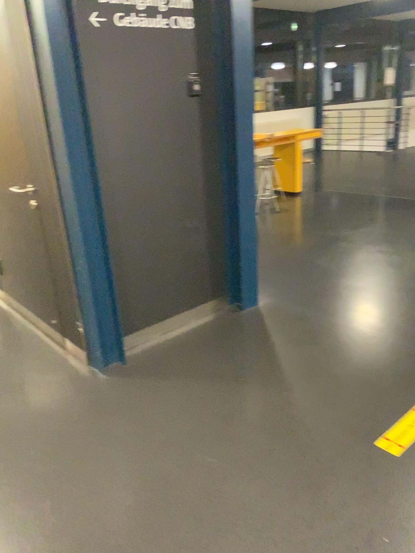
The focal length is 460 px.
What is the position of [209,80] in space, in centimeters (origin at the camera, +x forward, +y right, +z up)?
(277, 2, 115)

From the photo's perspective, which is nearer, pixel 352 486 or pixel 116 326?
pixel 352 486

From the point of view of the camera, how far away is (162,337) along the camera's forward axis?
294cm

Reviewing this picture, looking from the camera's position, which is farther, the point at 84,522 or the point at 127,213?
the point at 127,213

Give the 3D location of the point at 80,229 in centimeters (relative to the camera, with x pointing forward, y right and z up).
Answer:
(239, -66, 22)

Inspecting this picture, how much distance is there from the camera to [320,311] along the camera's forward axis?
10.4 ft

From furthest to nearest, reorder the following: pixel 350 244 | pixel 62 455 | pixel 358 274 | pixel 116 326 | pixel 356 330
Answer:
pixel 350 244
pixel 358 274
pixel 356 330
pixel 116 326
pixel 62 455

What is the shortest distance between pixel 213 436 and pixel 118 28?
203 cm

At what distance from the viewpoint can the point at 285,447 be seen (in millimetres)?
1975

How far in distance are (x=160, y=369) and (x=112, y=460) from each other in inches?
27.9

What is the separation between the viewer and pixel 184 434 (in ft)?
6.88

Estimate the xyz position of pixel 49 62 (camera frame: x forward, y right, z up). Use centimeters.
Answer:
(211, -72, 95)

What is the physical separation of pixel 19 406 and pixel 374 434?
174 centimetres

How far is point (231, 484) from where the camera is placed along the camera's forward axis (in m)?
1.81

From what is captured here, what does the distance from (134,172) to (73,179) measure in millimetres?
371

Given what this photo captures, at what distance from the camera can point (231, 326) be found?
3057 millimetres

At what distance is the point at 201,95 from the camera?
9.00 feet

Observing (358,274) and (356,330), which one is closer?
(356,330)

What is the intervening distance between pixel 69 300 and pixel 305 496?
5.71 feet

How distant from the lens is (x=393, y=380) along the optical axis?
7.82 ft

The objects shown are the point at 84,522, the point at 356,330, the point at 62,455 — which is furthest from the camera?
the point at 356,330

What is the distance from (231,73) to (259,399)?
76.0 inches

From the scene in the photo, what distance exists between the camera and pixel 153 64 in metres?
2.49
